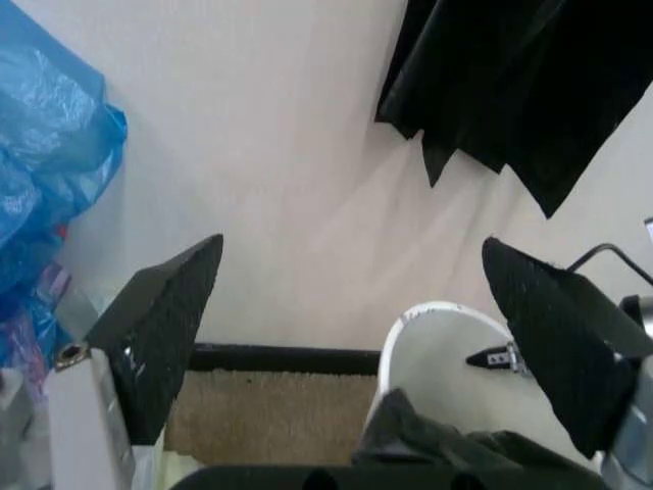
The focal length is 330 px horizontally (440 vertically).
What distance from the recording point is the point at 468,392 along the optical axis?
1.613ft

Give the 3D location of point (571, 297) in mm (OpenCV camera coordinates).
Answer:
(66, 10, 87)

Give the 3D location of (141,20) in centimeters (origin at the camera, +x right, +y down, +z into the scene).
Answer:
(-18.1, -16.6, 32.3)

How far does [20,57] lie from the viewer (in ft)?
0.955

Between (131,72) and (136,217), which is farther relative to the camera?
(136,217)

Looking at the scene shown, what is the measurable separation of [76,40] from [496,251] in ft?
1.318

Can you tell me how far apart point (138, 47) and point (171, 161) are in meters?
0.102

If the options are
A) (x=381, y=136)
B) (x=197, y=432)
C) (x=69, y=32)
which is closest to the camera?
(x=69, y=32)

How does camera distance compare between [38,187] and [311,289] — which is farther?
[311,289]

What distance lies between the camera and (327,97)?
0.390 m

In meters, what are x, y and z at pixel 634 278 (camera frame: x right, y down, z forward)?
(0.645, 0.050, 0.685)

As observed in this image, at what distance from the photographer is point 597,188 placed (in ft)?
1.742

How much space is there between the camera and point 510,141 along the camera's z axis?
0.436 meters

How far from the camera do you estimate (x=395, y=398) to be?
32.5 centimetres

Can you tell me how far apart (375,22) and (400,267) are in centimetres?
30.0

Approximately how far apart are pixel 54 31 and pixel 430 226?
49.4cm

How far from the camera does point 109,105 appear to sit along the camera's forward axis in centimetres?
35.8

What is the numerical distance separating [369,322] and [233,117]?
1.229ft

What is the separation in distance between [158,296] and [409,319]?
0.377 metres

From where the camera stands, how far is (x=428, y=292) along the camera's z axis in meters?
0.603

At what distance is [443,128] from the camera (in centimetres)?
37.1

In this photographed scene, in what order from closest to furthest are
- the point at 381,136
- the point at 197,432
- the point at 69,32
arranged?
the point at 69,32 → the point at 381,136 → the point at 197,432

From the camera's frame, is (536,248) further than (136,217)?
Yes
